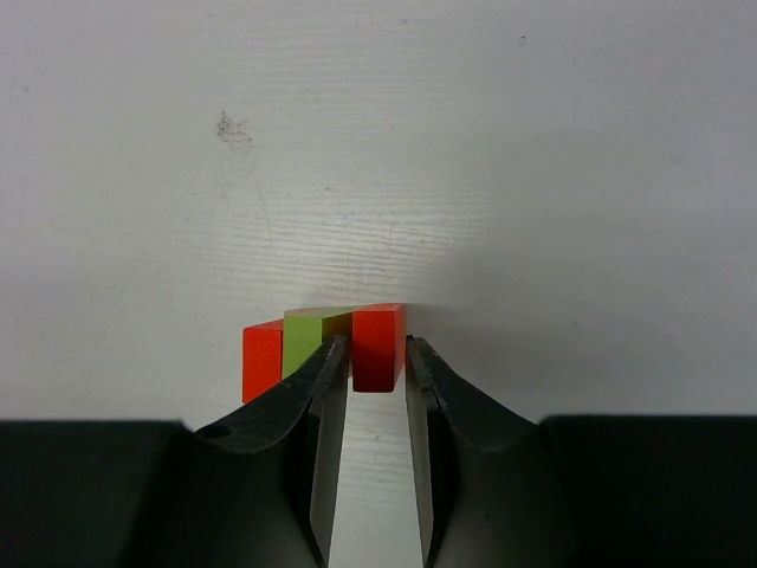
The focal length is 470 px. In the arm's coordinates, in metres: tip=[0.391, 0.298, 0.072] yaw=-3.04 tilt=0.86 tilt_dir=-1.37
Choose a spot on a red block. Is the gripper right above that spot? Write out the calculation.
Red block: pixel (379, 343)
Where the gripper would land: (374, 347)
Error right in the picture ≈ 0.002 m
Error up in the picture ≈ 0.002 m
Picture right, in the arm's axes = (cos(yaw), sin(yaw)) = (cos(-3.04), sin(-3.04)) = (-0.995, -0.101)
Picture up, in the arm's axes = (-sin(yaw), cos(yaw)) = (0.101, -0.995)
Move = error right * picture right + error up * picture up = 0.002 * (-0.995, -0.101) + 0.002 * (0.101, -0.995) = (-0.002, -0.002) m
Goal = tip + move = (0.391, 0.298) + (-0.002, -0.002) = (0.389, 0.296) m
Distance to move = sqrt((-0.002)^2 + (-0.002)^2) = 0.003 m
Lined up (within 0.02 m)? 0.003 < 0.02, so yes
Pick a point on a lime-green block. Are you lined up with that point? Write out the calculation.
Lime-green block: pixel (309, 337)
Where the gripper would land: (374, 347)
Error right in the picture ≈ -0.019 m
Error up in the picture ≈ 0.004 m
Picture right, in the arm's axes = (cos(yaw), sin(yaw)) = (cos(-3.04), sin(-3.04)) = (-0.995, -0.101)
Picture up, in the arm's axes = (-sin(yaw), cos(yaw)) = (0.101, -0.995)
Move = error right * picture right + error up * picture up = -0.019 * (-0.995, -0.101) + 0.004 * (0.101, -0.995) = (0.019, -0.002) m
Goal = tip + move = (0.391, 0.298) + (0.019, -0.002) = (0.410, 0.296) m
Distance to move = sqrt(0.019^2 + (-0.002)^2) = 0.019 m
Lined up (within 0.02 m)? 0.019 < 0.02, so yes
